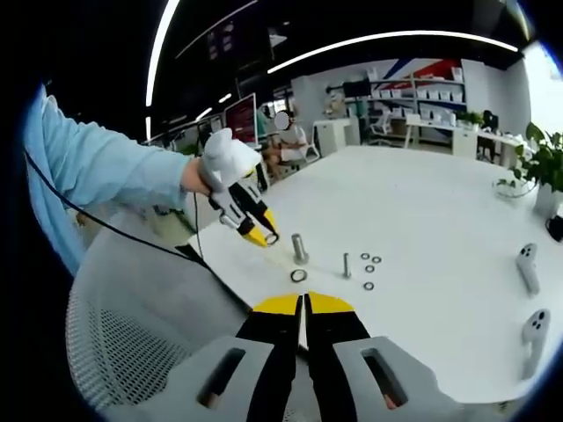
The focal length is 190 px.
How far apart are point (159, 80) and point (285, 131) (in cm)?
334.1

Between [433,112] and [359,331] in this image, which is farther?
[433,112]

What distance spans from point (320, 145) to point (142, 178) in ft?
12.12

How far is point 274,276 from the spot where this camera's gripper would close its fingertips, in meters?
0.26

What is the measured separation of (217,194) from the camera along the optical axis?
10.61 inches

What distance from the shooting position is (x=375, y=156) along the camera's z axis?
932 mm

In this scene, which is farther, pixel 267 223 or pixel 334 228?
pixel 334 228

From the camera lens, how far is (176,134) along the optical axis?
4.23 m

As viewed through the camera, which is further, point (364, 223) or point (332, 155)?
point (332, 155)

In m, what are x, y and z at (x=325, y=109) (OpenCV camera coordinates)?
(0.913, -2.980, 4.868)

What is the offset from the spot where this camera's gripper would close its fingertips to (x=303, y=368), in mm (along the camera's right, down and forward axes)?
(3, 167, 64)

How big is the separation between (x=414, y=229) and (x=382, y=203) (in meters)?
0.15

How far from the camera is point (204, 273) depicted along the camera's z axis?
1.220 feet

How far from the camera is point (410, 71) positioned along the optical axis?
3.19 metres

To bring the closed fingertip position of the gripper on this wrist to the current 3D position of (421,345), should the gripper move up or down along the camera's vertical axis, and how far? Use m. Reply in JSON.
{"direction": "down", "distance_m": 0.139}

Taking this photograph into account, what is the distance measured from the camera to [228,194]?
0.28 meters

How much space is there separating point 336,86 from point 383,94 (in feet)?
4.80

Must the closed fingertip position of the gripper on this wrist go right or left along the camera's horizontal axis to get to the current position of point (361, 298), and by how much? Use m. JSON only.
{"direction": "right", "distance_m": 0.104}

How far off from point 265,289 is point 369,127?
443.5 centimetres

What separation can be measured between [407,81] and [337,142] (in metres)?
3.04

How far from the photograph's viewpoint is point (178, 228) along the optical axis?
7.718 ft

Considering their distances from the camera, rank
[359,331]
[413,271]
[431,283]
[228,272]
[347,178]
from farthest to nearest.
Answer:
[347,178] → [228,272] → [413,271] → [431,283] → [359,331]

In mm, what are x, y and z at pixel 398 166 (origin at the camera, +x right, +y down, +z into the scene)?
(481, -204, 752)

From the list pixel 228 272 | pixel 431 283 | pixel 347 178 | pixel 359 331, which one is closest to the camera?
pixel 359 331

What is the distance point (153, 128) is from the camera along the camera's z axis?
3.73 metres

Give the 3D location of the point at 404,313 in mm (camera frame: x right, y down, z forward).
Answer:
(175, 164, 226)

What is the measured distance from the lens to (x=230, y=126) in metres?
0.92
